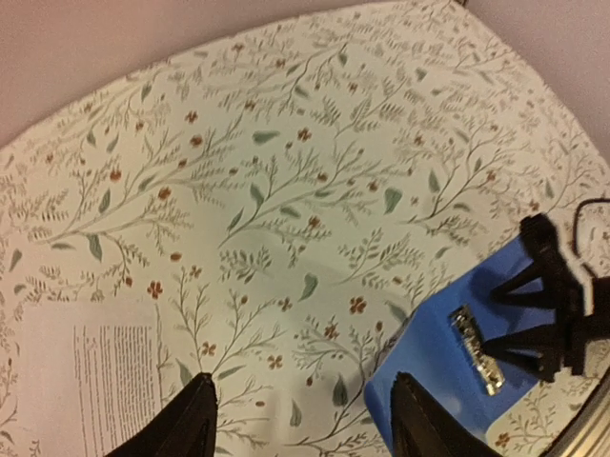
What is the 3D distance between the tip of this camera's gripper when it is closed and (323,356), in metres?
0.20

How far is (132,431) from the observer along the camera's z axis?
23.8 centimetres

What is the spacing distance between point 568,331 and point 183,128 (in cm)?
44.6

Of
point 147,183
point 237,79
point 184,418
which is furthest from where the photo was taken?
point 237,79

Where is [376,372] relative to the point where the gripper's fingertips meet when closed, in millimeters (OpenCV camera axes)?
(67, 84, 180)

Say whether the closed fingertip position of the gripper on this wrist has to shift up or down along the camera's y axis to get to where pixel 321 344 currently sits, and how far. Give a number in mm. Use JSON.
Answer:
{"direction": "down", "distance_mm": 58}

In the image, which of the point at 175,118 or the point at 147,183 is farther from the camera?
the point at 175,118

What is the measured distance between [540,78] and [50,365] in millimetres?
871

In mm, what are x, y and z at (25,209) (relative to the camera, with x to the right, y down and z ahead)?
(-358, -18, 315)

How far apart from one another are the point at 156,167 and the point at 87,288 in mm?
158

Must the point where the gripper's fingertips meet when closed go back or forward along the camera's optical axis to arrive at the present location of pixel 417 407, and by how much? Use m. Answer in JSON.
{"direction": "back", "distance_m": 0.021}

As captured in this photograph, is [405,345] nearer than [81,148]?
Yes

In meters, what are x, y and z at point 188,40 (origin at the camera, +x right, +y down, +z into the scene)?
(-0.173, -0.279, 0.420)

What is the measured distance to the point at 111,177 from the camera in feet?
1.11

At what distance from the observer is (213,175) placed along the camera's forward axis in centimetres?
34.4

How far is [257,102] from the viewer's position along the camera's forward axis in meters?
0.39

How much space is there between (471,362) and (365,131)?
0.28m

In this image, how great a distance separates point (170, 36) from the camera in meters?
0.40

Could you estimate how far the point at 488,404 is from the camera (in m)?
0.26

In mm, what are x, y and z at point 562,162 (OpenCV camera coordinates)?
(406, -96, 389)

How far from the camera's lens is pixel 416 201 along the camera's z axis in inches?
13.60

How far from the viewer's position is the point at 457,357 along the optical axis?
281 millimetres

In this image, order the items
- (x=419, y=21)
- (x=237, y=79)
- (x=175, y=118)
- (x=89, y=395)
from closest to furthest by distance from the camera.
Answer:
1. (x=89, y=395)
2. (x=175, y=118)
3. (x=237, y=79)
4. (x=419, y=21)

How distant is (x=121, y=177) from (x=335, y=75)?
0.30 meters

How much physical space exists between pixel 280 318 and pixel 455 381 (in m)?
0.18

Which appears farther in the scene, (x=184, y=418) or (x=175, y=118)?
(x=175, y=118)

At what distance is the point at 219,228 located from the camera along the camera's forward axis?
32.2 centimetres
